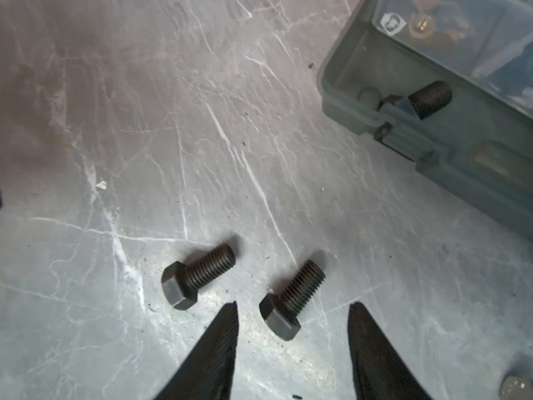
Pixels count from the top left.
Operator: How close are the fingertips to the silver screw at 520,389, distance-wise? [centimetres] Answer in a sentence.
Robot: Distance is 14.9 cm.
